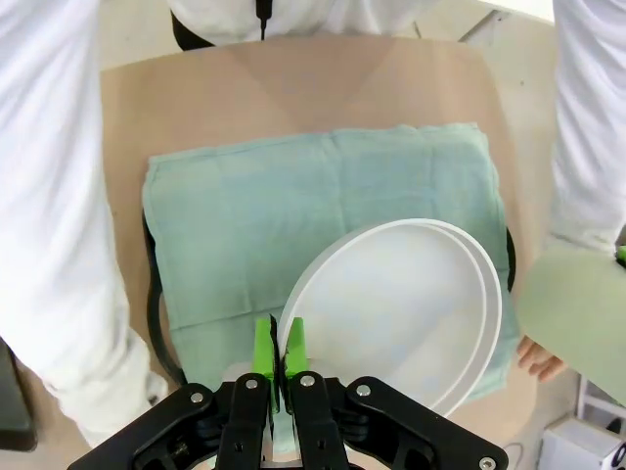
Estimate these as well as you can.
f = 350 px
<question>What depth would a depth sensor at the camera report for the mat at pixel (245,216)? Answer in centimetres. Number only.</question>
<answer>36.0</answer>
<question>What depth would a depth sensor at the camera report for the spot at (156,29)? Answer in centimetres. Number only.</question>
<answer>114.9</answer>
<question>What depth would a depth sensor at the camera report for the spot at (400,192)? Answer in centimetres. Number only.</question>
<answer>38.5</answer>
